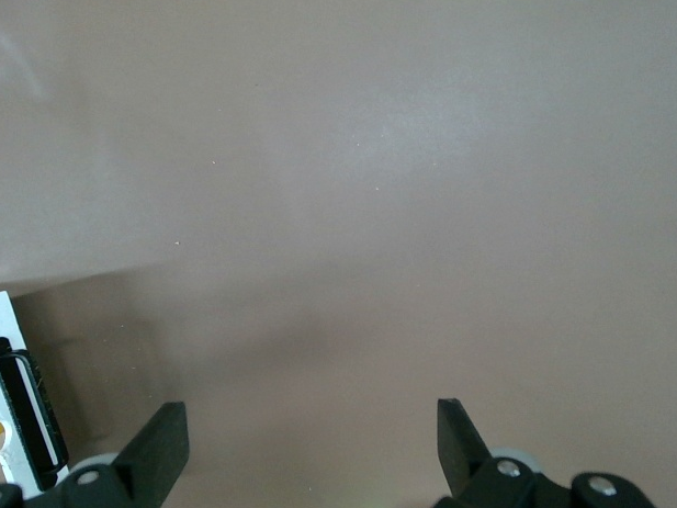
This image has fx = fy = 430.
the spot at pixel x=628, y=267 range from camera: 62.4 centimetres
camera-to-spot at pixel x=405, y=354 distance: 66.1 centimetres
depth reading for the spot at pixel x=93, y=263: 66.4 centimetres
